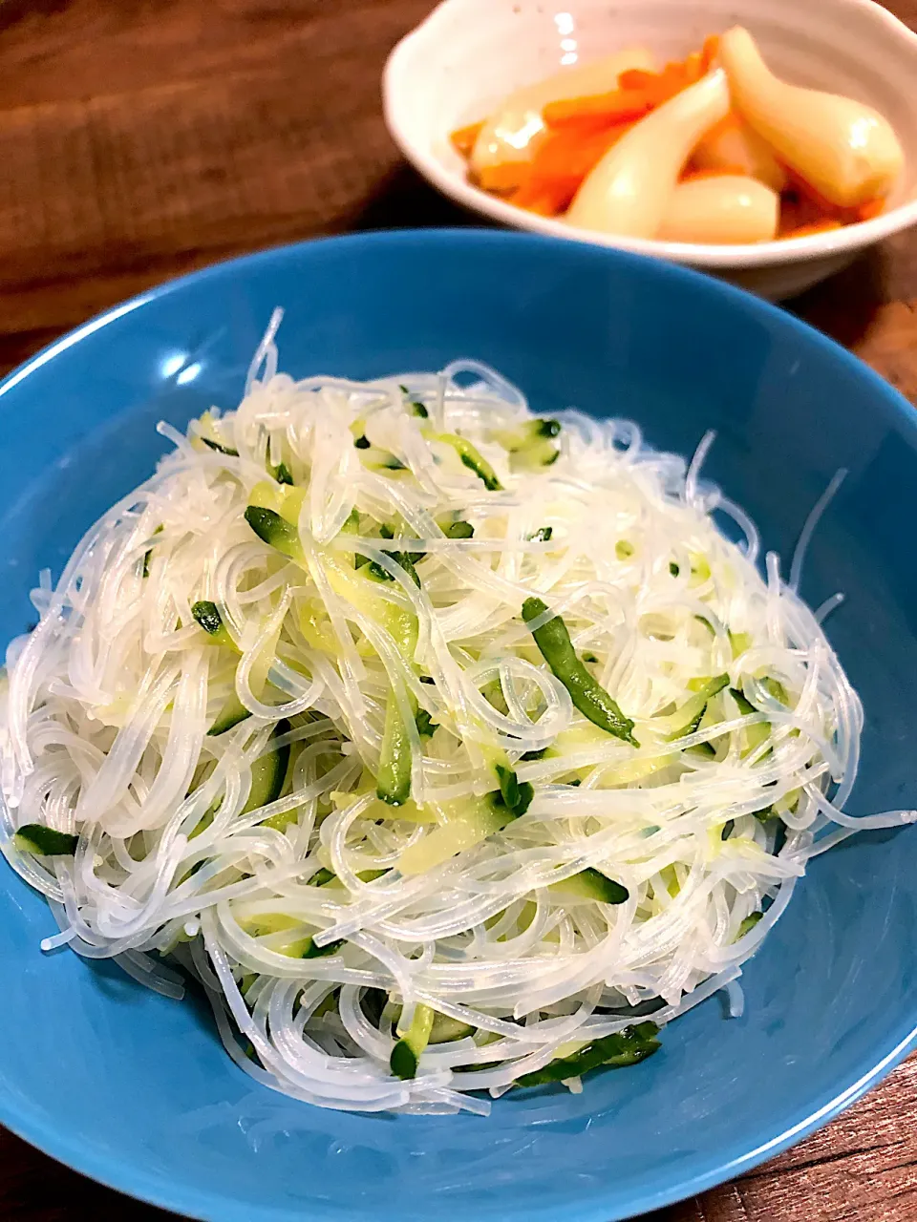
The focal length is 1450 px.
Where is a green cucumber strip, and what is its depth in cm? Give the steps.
Pixel: (576, 675)
Opposite edges: (524, 601), (631, 746)
Apparent size = √((631 - 524)² + (746 - 601)²) = 180 px
Actual size ≈ 3.3 cm
Depth = focal length × actual size / apparent size = 1450 × 3.3 / 180 = 26.6 cm
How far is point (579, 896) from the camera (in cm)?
26.6
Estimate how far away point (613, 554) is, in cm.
29.4
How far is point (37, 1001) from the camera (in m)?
0.26
